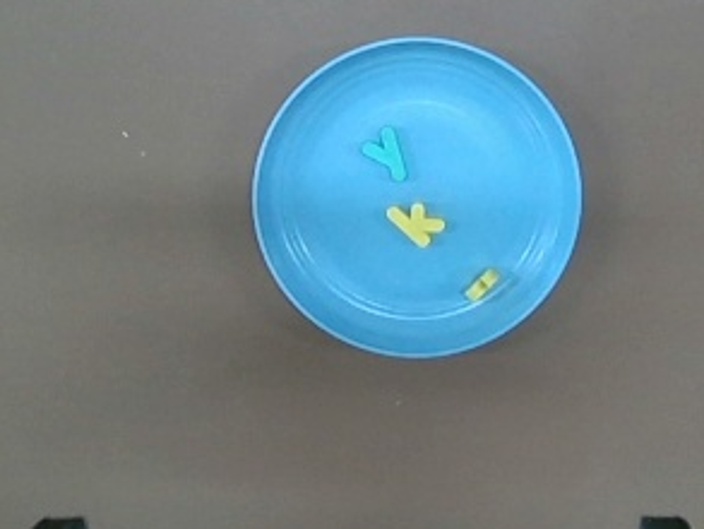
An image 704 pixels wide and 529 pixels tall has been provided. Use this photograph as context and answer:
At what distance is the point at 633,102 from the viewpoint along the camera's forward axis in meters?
0.560

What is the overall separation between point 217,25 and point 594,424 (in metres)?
0.354

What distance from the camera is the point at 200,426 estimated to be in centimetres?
63.1

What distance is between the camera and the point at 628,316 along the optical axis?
0.599 metres

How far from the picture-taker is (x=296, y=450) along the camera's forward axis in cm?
63.3

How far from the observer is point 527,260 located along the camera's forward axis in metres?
0.582

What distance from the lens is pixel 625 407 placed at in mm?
616

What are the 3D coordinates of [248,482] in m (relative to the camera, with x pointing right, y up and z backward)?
(-0.067, -0.143, -0.641)

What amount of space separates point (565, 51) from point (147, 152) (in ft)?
0.866

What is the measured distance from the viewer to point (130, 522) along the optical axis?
2.139ft

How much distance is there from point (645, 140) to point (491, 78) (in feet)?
0.352

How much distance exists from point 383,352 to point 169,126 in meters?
0.191

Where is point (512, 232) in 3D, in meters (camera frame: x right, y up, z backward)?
(0.102, 0.021, -0.581)

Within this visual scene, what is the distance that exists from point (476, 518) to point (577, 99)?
0.289 meters

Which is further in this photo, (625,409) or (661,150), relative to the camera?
(625,409)

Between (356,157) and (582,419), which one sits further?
(582,419)

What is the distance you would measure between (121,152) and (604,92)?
30.0cm

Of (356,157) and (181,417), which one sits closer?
(356,157)

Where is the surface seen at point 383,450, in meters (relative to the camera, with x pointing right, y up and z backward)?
(0.022, -0.122, -0.631)

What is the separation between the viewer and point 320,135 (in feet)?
1.853

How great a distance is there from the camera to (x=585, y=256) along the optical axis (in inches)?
23.16
